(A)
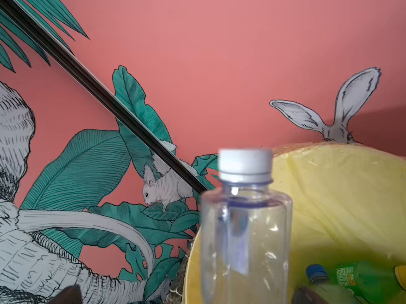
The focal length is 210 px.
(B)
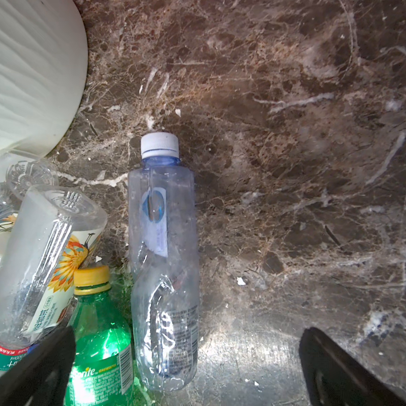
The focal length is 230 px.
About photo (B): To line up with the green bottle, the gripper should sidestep left.
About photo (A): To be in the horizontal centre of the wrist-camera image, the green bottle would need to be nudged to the left.
